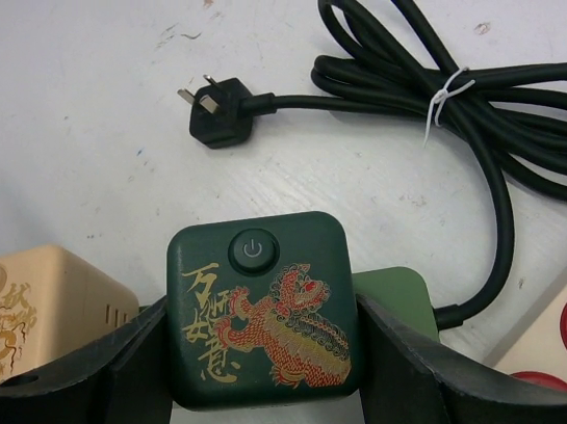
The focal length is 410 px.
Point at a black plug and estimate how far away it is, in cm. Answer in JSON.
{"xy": [220, 125], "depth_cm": 23.4}
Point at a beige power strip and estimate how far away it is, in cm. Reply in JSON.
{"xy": [548, 350], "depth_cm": 15.2}
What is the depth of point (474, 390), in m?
0.065
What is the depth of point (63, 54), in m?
0.320
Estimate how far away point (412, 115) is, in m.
0.213
